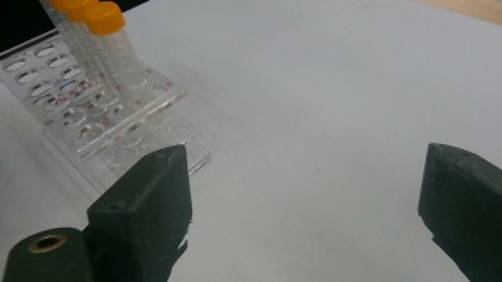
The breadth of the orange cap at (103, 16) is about 2.0 centimetres.
